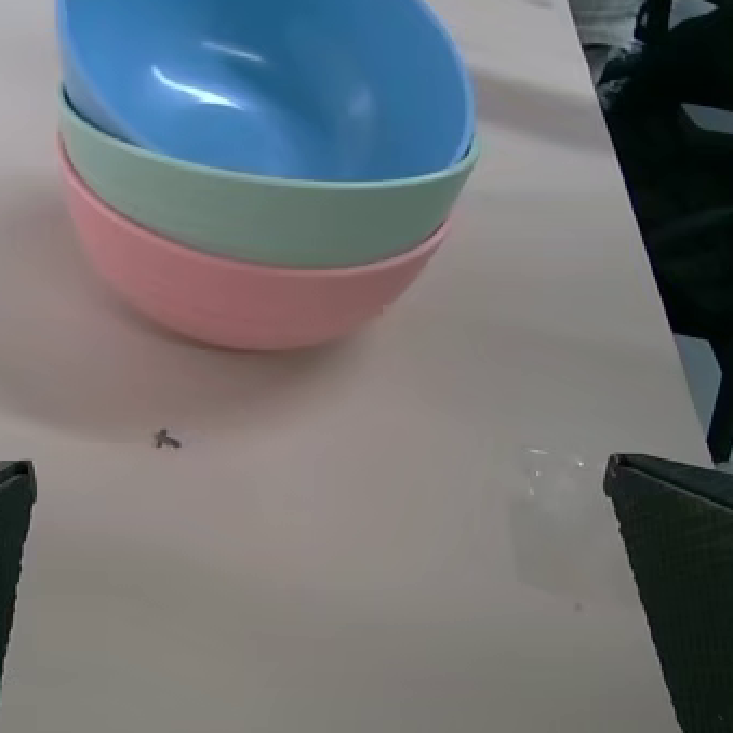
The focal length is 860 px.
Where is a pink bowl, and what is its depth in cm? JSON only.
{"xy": [245, 295], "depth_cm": 24.2}
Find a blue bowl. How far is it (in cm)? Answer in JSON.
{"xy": [249, 48], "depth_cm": 32.8}
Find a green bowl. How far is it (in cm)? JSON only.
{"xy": [267, 204], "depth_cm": 22.0}
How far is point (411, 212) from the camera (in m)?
0.236
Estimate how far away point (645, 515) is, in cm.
9.2
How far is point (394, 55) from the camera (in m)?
0.303
